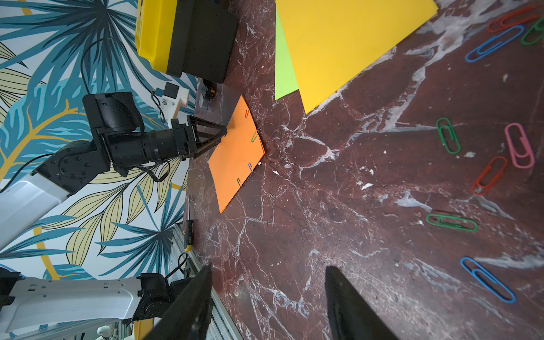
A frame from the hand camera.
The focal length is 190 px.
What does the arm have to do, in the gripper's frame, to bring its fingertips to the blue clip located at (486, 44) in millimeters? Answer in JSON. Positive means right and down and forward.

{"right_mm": 157, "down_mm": -100, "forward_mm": 99}

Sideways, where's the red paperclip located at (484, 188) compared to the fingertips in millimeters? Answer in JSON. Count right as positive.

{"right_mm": 153}

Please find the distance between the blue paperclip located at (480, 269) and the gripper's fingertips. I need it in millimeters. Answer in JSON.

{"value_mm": 155}

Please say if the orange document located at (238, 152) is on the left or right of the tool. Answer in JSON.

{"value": "left"}

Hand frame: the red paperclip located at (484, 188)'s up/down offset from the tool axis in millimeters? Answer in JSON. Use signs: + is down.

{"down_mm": -15}

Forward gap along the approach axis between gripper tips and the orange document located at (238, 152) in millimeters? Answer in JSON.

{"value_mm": 309}

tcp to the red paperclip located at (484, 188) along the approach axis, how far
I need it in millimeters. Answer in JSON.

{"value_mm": 53}

